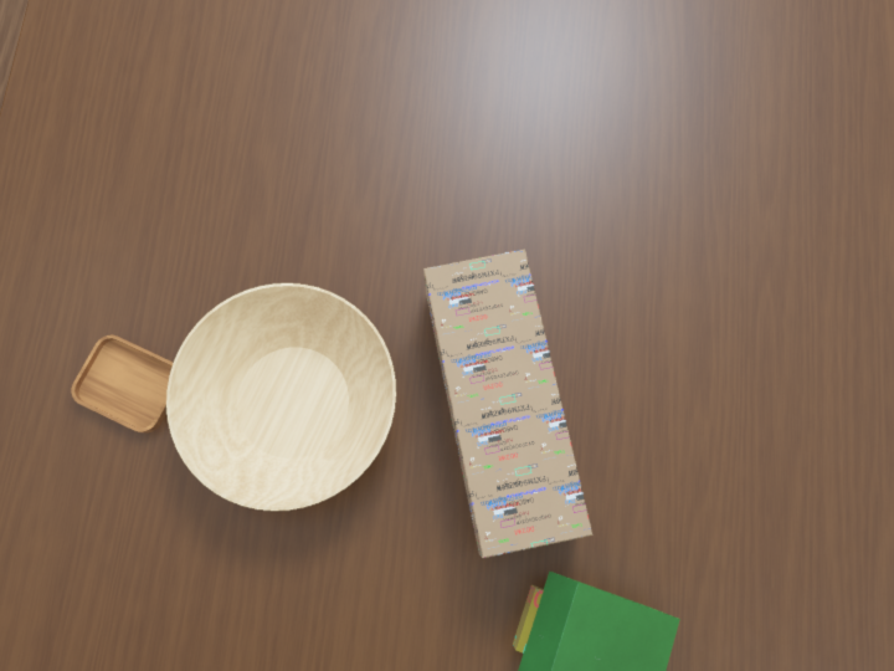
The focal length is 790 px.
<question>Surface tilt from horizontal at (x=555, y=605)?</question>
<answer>62 deg</answer>
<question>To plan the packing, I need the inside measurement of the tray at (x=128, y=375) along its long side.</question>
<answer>3 inches</answer>
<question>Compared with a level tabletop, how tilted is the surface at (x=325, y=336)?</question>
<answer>45 deg</answer>
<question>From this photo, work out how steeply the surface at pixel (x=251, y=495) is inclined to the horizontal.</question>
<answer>55 deg</answer>
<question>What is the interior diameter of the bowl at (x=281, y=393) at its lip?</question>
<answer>7 inches</answer>
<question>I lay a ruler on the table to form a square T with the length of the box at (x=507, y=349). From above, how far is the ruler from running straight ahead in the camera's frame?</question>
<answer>79 deg</answer>
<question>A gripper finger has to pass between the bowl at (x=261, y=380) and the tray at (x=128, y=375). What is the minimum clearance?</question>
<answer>1 inch</answer>
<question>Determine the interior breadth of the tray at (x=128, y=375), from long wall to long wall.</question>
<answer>2 inches</answer>
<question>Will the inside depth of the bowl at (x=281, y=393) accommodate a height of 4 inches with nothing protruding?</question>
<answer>no</answer>
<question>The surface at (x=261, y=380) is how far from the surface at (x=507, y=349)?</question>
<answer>8 inches</answer>
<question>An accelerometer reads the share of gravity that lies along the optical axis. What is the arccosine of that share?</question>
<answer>13 deg</answer>
